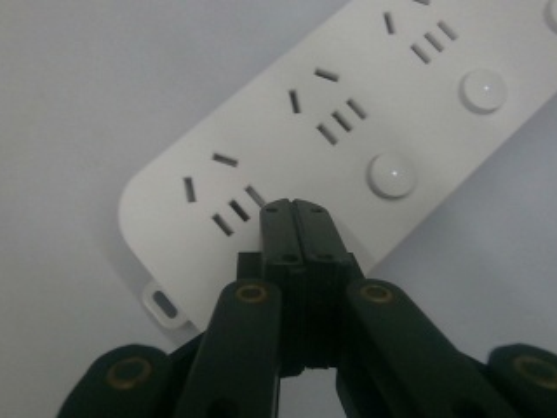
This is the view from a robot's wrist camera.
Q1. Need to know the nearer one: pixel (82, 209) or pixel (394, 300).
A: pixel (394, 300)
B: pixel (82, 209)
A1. A

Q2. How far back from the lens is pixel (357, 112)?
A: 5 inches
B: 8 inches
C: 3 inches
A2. A

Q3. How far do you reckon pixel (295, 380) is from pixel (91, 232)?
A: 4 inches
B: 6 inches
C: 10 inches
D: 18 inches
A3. A

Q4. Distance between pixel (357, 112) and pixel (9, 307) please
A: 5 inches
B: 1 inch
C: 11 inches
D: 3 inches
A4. A

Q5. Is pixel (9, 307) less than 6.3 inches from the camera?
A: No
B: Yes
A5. B

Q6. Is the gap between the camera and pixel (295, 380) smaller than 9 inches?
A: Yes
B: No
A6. A

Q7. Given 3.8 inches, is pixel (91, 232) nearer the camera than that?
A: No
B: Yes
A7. A

